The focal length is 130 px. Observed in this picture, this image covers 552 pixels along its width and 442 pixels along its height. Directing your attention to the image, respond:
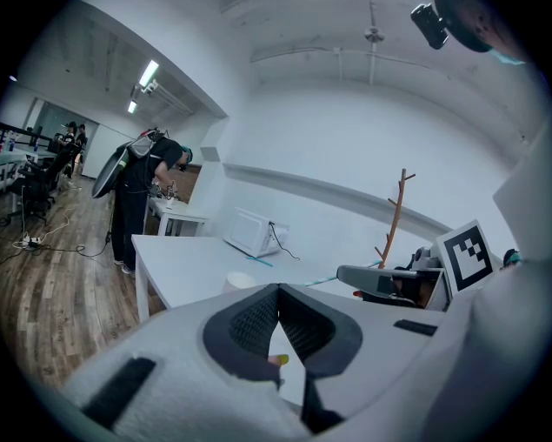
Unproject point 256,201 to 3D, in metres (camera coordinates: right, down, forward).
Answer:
(-0.233, -0.229, 1.510)

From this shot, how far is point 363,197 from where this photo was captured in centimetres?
104.3

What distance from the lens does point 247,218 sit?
791 millimetres

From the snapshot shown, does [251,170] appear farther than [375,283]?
Yes

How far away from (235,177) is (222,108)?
0.96m

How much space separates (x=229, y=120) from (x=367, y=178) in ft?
5.92

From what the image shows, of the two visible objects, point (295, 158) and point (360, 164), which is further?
point (295, 158)

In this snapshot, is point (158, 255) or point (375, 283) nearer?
point (375, 283)

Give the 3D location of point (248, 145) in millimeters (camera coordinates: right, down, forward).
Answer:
(-349, -941, 1490)

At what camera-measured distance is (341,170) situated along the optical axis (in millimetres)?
1063

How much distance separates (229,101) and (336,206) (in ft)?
6.32

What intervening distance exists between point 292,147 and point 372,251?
4.205 ft

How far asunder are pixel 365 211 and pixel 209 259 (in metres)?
1.26

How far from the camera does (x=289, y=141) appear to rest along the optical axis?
1288 mm

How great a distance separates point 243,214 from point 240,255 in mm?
252

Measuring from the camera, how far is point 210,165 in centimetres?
165.6

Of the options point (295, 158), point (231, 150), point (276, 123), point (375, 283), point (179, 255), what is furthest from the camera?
point (231, 150)

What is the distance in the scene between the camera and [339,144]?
109.1cm

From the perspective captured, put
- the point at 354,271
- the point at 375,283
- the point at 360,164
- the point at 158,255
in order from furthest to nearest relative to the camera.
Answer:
1. the point at 360,164
2. the point at 158,255
3. the point at 354,271
4. the point at 375,283

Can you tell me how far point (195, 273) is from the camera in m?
0.41

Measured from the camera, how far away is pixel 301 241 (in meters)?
1.26

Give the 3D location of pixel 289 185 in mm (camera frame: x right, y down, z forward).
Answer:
(149, -378, 1372)

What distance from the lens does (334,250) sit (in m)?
1.13
